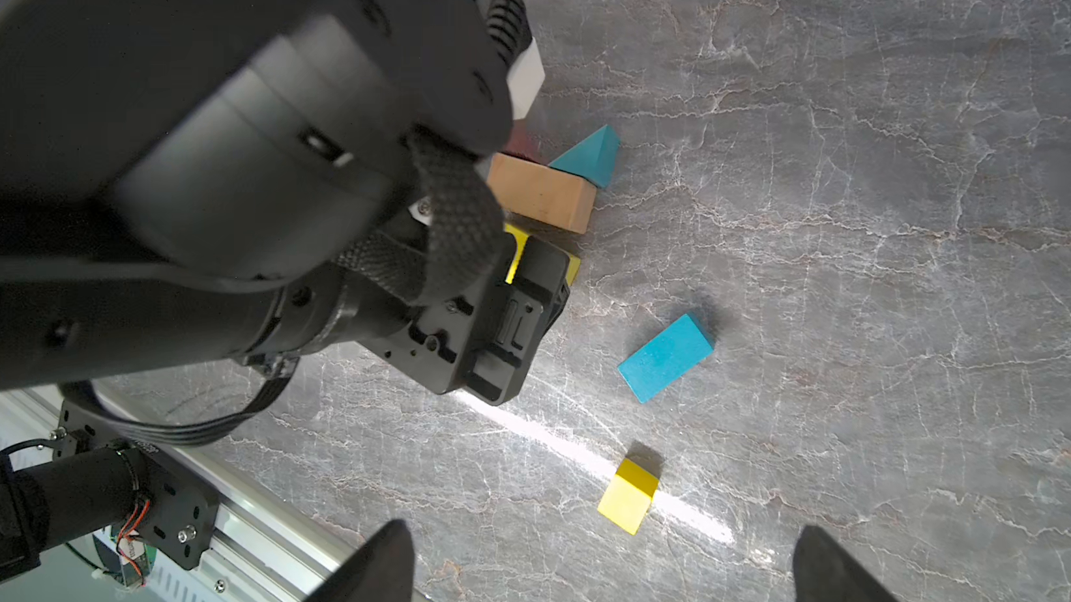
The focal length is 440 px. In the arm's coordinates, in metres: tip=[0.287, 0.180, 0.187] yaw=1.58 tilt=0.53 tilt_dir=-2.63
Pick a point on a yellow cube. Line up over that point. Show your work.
Yellow cube: pixel (625, 503)
Spot straight below the gripper: (679, 389)
Gap right in the picture ≈ -0.028 m
Gap up in the picture ≈ -0.059 m
Picture right, in the arm's axes = (cos(yaw), sin(yaw)) = (cos(1.58), sin(1.58)) = (-0.009, 1.000)
Picture up, in the arm's axes = (-sin(yaw), cos(yaw)) = (-1.000, -0.009)
Move = gap right × picture right + gap up × picture up = -0.028 × (-0.009, 1.000) + (-0.059) × (-1.000, -0.009) = (0.059, -0.027) m
New position = tip + move = (0.287, 0.180) + (0.059, -0.027) = (0.346, 0.153) m
Length of the move = √(0.059² + (-0.027)²) = 0.065 m
Lined up already (within 0.02 m)? 0.065 ≥ 0.02, so no
